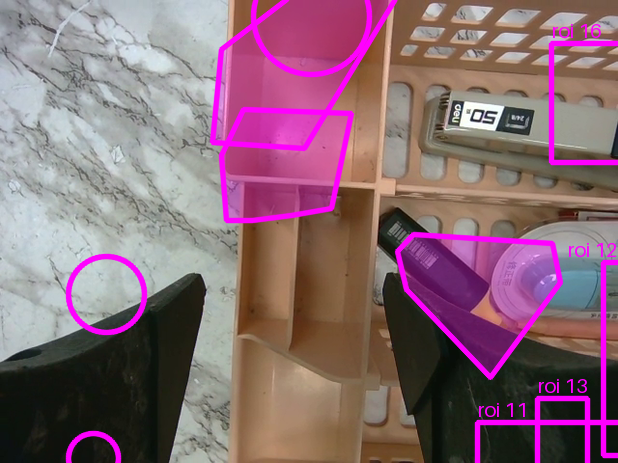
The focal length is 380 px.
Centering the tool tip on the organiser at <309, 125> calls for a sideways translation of 8 millimeters right.
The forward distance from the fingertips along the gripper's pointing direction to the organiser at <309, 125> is 118 millimeters.
